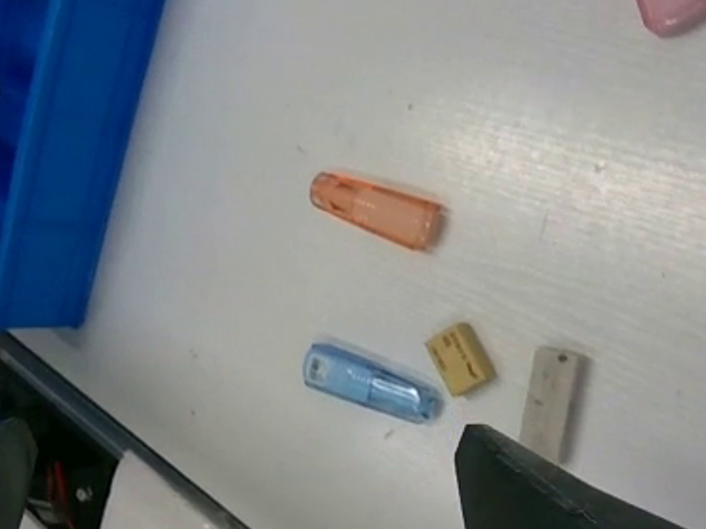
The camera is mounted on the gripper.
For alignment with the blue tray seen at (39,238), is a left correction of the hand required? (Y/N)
Y.
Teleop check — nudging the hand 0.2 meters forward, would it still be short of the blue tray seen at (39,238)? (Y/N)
Y.
